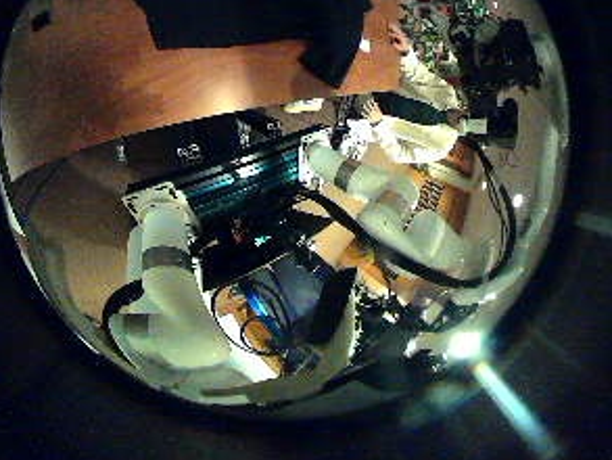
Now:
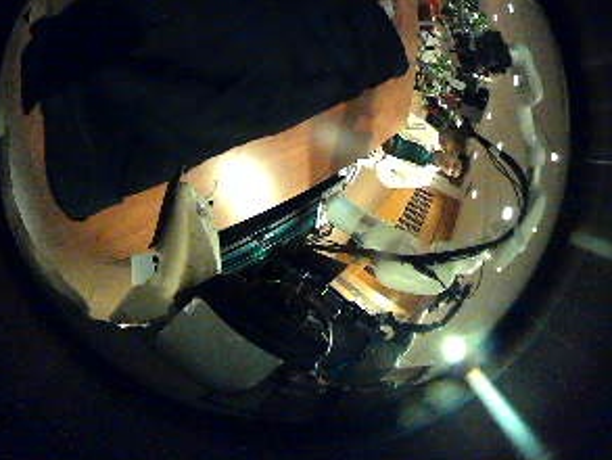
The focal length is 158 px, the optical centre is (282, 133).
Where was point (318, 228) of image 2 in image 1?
[302, 183]
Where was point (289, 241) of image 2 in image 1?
[269, 190]
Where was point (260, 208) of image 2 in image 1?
[218, 107]
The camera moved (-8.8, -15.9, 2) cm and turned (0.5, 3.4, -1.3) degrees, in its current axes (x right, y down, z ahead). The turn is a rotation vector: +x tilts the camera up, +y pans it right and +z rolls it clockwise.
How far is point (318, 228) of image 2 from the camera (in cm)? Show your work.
Same point in image 1: (302, 183)
Lens distortion: too large to triangulate
Depth ≈ 48.9 cm
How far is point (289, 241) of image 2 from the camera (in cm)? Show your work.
Same point in image 1: (269, 190)
Lens distortion: too large to triangulate
Depth ≈ 42.2 cm
